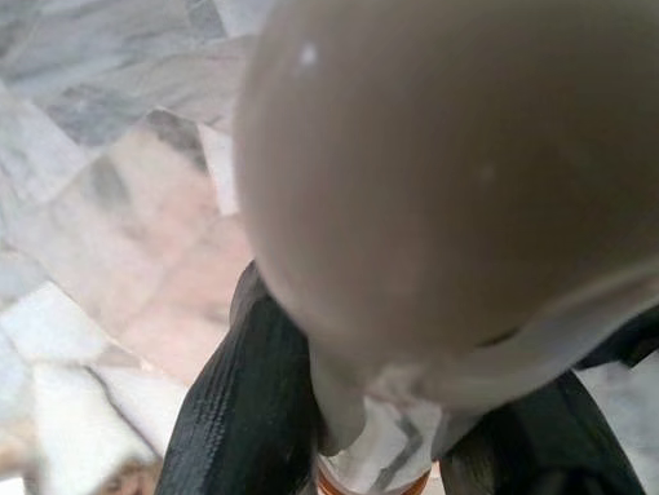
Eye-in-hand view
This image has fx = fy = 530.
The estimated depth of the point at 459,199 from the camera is 5.6 cm.
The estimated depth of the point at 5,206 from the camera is 101.8 cm.
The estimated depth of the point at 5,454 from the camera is 78.0 cm.
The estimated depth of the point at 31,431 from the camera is 79.8 cm.
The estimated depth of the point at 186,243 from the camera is 96.5 cm.
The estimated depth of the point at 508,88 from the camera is 5.4 cm.
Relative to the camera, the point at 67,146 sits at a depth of 109.9 cm.
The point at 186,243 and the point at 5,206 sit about 37.7 cm from each other.
